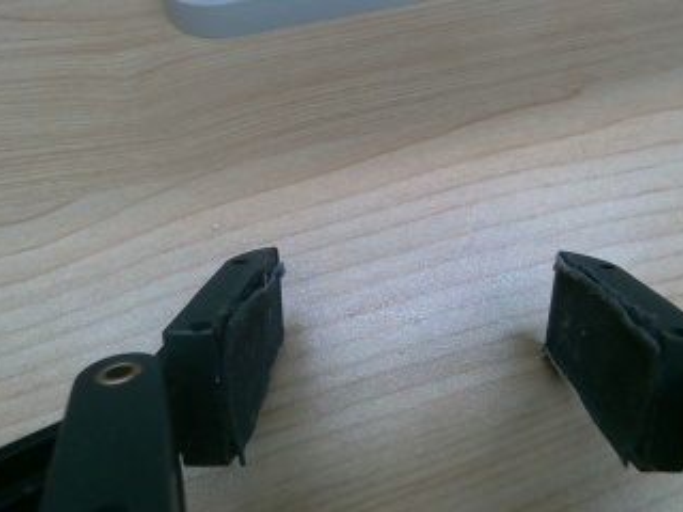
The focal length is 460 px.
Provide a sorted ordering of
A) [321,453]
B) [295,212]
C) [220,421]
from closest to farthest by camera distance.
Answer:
[220,421] → [321,453] → [295,212]

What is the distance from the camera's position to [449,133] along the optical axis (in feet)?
0.456

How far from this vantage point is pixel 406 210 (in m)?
0.125

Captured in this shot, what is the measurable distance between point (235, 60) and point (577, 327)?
0.136 metres

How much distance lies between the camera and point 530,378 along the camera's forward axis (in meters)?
0.101

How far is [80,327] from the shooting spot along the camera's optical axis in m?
0.112

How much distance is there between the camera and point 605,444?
0.309 feet

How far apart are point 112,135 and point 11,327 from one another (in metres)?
0.062

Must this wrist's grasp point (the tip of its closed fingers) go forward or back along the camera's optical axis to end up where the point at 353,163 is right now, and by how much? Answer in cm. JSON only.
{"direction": "forward", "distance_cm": 2.2}

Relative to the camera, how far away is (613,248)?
0.117 meters

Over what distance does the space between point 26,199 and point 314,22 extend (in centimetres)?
11.0

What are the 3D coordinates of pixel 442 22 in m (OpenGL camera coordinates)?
(0.037, 0.086, -0.167)

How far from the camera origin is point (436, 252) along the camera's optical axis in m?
0.118

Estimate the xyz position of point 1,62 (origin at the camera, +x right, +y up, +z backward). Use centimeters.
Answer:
(-11.3, 6.5, -16.2)

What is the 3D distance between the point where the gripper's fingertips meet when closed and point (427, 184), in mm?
33

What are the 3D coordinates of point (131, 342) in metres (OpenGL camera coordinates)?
(-0.048, -0.020, -0.110)

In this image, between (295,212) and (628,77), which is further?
(628,77)

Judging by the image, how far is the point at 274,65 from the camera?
158 mm

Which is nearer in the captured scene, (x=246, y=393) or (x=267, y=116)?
(x=246, y=393)

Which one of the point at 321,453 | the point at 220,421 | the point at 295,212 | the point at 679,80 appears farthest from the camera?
the point at 679,80

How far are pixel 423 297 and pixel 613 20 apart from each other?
13.8 centimetres

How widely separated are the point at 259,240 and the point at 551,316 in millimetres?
73

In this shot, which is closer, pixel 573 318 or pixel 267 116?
pixel 573 318

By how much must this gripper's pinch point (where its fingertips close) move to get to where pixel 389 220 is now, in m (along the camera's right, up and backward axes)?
(-0.004, 0.017, -0.011)

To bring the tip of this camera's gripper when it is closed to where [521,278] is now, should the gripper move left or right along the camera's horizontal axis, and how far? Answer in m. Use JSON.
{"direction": "right", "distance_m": 0.028}

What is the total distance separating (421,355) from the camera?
4.13 inches
